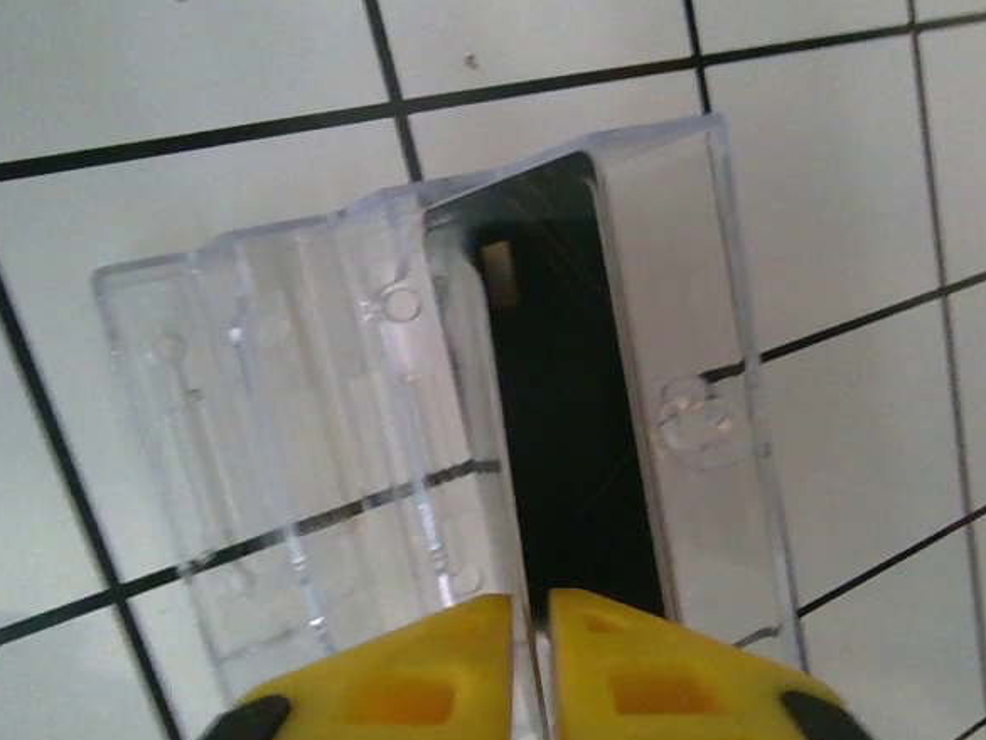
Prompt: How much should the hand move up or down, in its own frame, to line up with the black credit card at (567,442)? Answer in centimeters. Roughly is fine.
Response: up by 2

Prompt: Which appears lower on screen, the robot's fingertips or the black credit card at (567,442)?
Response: the robot's fingertips

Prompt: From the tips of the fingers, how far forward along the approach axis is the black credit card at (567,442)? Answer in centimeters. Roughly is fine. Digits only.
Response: 2

